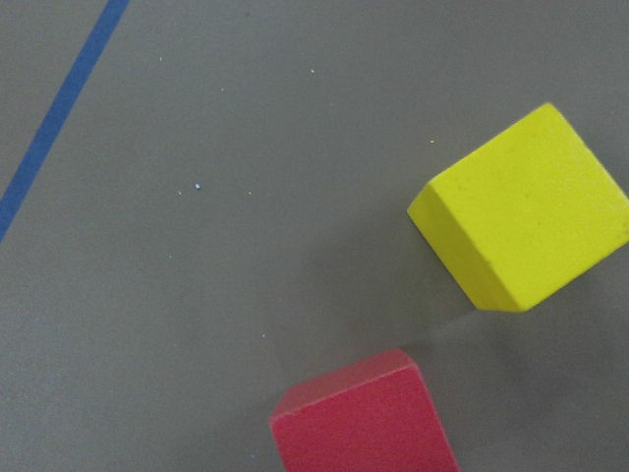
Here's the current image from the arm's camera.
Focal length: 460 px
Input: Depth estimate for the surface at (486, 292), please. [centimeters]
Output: I'd estimate 15.8 cm.
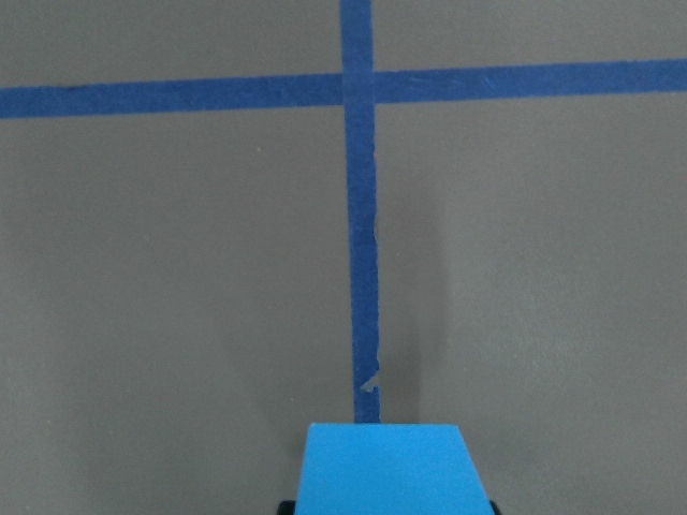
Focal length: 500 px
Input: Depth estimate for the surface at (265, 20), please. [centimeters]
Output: I'd estimate 15.5 cm.
